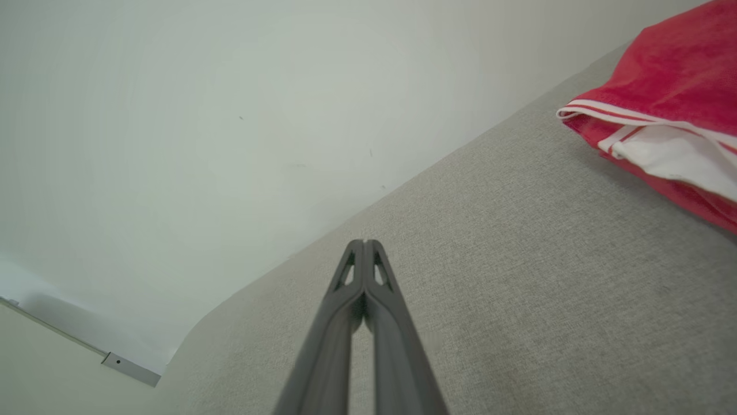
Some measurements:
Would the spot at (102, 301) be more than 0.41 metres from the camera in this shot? yes
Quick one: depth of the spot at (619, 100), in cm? It's about 18 centimetres away.
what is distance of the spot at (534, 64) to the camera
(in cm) 55 centimetres from the camera.
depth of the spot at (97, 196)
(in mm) 768 millimetres, roughly.
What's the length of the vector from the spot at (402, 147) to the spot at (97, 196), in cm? It's about 84 centimetres.
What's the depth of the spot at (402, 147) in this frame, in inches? Its depth is about 26 inches.
